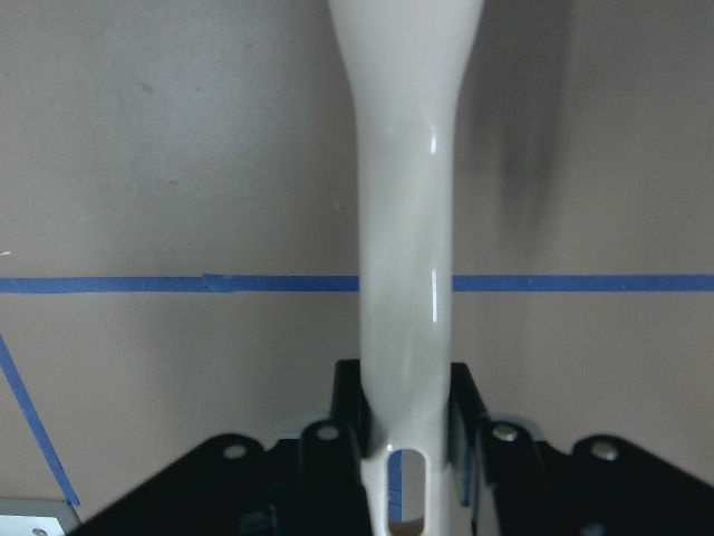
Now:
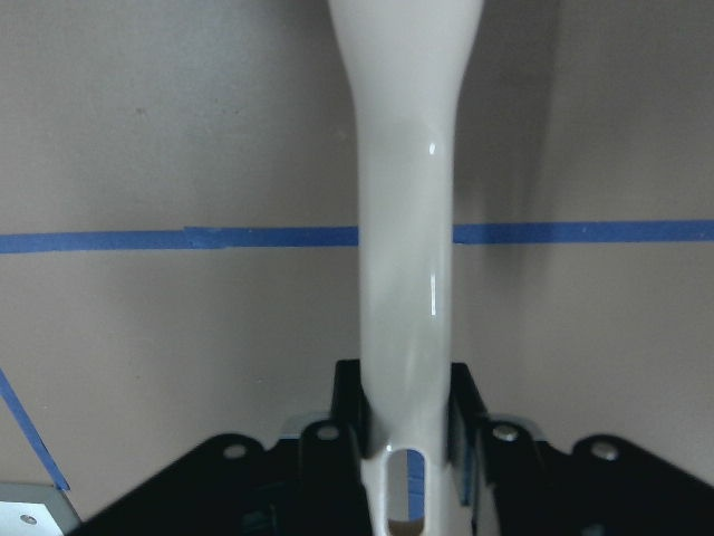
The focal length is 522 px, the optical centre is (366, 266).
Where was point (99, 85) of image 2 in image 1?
[140, 161]
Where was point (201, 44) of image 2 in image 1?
[227, 132]
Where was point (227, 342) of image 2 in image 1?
[233, 371]
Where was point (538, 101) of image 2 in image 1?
[494, 182]
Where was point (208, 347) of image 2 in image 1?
[216, 375]
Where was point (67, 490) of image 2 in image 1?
[77, 505]
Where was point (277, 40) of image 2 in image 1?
[288, 132]
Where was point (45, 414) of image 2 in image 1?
[63, 435]
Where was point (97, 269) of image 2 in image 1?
[124, 308]
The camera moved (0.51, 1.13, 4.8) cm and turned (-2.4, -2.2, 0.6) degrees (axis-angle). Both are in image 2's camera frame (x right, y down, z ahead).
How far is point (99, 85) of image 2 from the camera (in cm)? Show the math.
Same point in image 1: (140, 161)
Lens distortion: small
With the camera's turn undone = (140, 161) rotated by (2.4, 2.2, -0.6) degrees = (160, 142)
Shift in x = 160 - 99 = 61 px
Pixels from centre = 160 - 366 = -206 px
Depth = (focal length * move right - pixels from centre * move ahead) / shift = (522 * 0.51 - (-206) * 4.8) / 61 = (266.22 - (-988.8)) / 61 = 1255.02 / 61 = 20.6 cm
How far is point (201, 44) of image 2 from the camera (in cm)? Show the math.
Same point in image 1: (227, 132)
Lens distortion: small
With the camera's turn undone = (227, 132) rotated by (2.4, 2.2, -0.6) degrees = (245, 111)
Shift in y = 111 - 44 = 67 px
Pixels from centre = 111 - 266 = -155 px
Depth = (focal length * move down - pixels from centre * move ahead) / shift = (522 * 1.13 - (-155) * 4.8) / 67 = (589.86 - (-744)) / 67 = 1333.86 / 67 = 19.9 cm
